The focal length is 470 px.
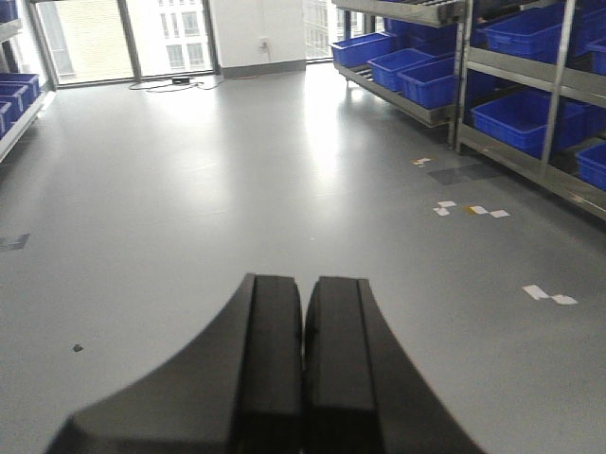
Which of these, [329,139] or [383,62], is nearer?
[329,139]

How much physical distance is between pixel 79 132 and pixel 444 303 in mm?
2835

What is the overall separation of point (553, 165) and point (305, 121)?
65.47 inches

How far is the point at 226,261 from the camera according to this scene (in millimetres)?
1740

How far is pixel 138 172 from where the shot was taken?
2.57 meters

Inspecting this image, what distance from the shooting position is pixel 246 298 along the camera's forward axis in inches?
4.27

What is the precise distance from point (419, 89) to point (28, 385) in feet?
7.42

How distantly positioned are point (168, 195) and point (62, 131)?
5.142 ft

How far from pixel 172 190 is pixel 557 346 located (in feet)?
5.75

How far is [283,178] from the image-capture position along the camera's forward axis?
239.0cm

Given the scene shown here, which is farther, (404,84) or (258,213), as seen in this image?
(404,84)

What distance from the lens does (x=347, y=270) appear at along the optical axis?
1650 millimetres

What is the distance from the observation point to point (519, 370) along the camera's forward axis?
4.043ft

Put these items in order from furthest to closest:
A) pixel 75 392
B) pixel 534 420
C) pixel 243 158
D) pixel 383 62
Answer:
pixel 383 62, pixel 243 158, pixel 75 392, pixel 534 420

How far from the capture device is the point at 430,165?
2.43 metres

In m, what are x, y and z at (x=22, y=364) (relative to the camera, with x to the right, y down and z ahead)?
(-0.775, 0.457, 1.328)

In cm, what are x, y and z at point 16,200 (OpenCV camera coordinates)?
(-137.6, -1.6, 231.4)

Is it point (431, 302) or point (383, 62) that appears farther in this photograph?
point (383, 62)

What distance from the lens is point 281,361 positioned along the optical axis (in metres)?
0.09

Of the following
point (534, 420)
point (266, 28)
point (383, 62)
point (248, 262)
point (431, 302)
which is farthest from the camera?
point (266, 28)

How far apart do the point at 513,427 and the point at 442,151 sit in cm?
174.5

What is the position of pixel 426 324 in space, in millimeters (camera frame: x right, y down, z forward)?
(394, 361, 1397)

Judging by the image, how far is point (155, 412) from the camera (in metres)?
0.07
